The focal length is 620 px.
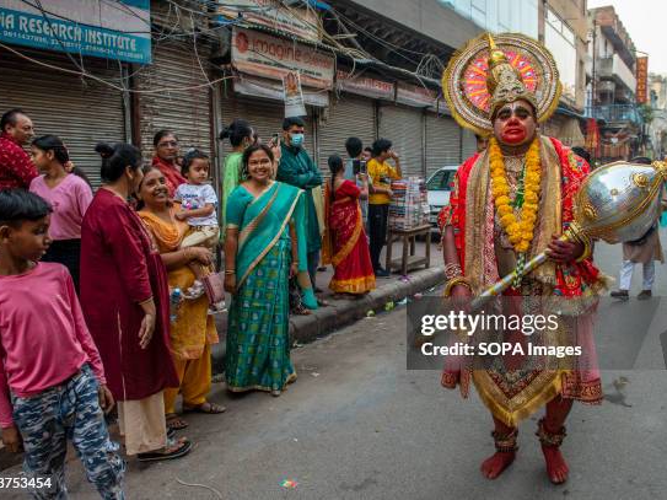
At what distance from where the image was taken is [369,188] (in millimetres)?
8293

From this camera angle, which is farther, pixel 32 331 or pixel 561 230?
pixel 561 230

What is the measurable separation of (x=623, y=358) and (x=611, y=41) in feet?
142

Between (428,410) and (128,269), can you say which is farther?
(428,410)

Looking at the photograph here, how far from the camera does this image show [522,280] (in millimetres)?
3045

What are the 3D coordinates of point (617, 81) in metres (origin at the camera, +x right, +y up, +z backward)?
(19.29, 11.44, -42.14)

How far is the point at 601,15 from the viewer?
39.4 metres

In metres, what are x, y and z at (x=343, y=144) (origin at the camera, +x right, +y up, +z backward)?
(0.20, 2.12, -12.48)

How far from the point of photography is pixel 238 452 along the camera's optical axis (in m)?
3.52

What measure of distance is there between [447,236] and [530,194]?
469 mm

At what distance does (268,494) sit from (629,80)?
5082 cm

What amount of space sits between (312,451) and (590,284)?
174 centimetres

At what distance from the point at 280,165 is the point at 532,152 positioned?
354 centimetres

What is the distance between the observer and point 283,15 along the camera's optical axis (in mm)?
9867

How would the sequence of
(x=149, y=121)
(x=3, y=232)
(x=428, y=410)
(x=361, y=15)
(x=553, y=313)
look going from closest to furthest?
(x=3, y=232), (x=553, y=313), (x=428, y=410), (x=149, y=121), (x=361, y=15)

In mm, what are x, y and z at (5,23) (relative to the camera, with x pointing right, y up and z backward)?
(-3085, 2127, -5883)

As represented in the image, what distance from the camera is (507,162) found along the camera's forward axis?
124 inches

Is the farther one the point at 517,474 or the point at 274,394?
the point at 274,394

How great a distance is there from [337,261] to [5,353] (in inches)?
191

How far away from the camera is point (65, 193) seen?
4.35 m

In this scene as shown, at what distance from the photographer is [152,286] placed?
324cm

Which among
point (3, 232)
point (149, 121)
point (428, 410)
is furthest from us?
point (149, 121)

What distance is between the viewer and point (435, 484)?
3.06 m
